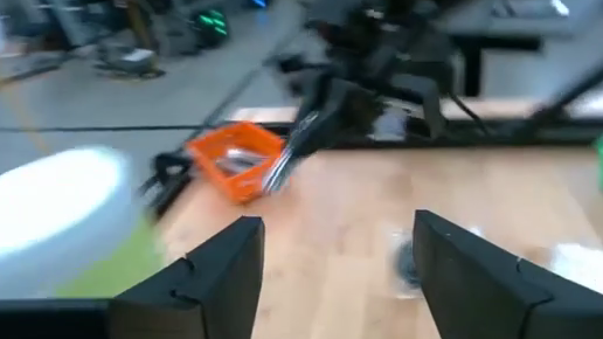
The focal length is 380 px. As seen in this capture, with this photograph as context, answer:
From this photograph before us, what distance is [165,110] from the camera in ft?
10.681

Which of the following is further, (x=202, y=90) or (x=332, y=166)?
(x=202, y=90)

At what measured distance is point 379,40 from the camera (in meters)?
0.314

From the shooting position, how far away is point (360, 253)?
1.418ft

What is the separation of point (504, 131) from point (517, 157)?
0.139 ft

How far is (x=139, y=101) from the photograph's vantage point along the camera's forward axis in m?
3.556

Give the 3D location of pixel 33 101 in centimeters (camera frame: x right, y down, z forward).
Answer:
(-289.2, -73.8, 402.8)

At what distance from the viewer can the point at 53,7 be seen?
4836 millimetres

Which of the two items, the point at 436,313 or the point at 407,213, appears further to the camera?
the point at 407,213

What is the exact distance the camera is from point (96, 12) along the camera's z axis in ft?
14.085

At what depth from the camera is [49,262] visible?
191mm

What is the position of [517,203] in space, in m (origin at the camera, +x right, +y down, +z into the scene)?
(0.262, 0.042, 0.457)

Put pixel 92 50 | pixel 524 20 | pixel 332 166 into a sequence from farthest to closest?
1. pixel 92 50
2. pixel 524 20
3. pixel 332 166

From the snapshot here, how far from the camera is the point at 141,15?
4238 millimetres

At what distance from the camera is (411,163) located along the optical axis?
562mm

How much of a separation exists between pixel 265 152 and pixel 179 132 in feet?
7.851

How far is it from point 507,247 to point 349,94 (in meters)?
0.253

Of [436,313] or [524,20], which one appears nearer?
[436,313]

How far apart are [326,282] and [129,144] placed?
107.68 inches

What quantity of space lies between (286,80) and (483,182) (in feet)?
0.982

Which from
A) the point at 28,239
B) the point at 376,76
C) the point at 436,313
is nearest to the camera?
the point at 436,313

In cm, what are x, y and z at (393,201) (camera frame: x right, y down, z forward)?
(12.0, 4.2, 49.7)

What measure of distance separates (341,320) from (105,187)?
9.80 inches
